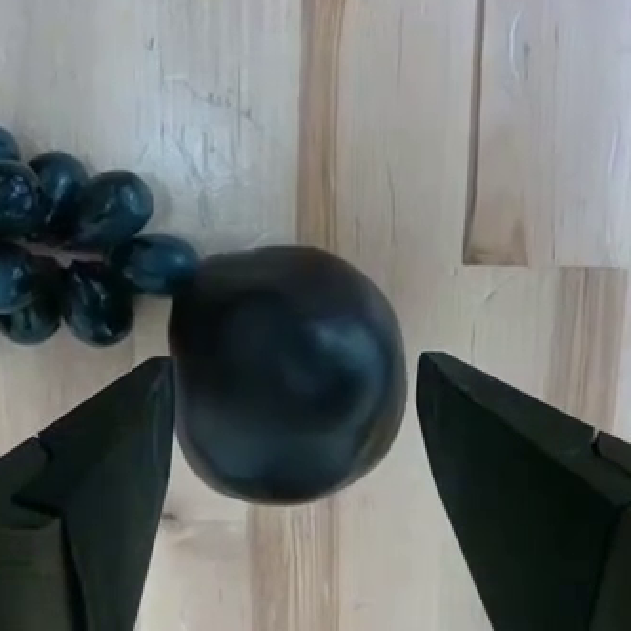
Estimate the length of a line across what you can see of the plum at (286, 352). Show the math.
Physical size ≈ 5.3 cm
Endpoints: (278, 247), (299, 503)
Size in pixels = √((299 - 278)² + (503 - 247)²) = 257 px
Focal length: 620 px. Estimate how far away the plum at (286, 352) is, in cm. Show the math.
Distance = focal length · physical size / size in pixels = 620 · 5.3 / 257 = 12.8 cm
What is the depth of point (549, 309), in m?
0.163
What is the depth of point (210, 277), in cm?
13.2
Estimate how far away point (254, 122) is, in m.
0.159
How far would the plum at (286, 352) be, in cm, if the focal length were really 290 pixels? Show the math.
Distance = focal length · physical size / size in pixels = 290 · 5.3 / 257 = 6.0 cm
